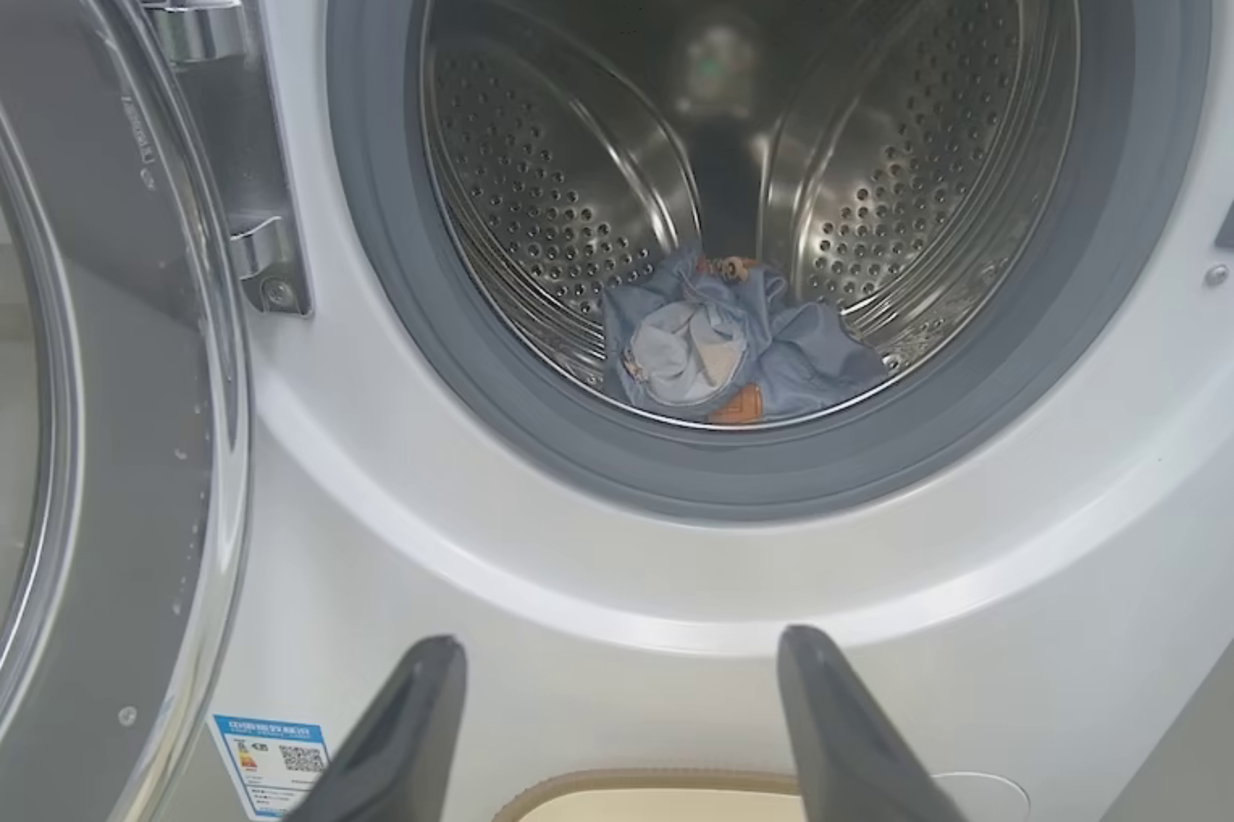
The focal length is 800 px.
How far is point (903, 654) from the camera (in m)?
0.420
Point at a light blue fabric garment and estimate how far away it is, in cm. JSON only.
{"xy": [705, 333], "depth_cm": 47.2}
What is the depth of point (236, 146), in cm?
28.1
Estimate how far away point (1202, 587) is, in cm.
38.7
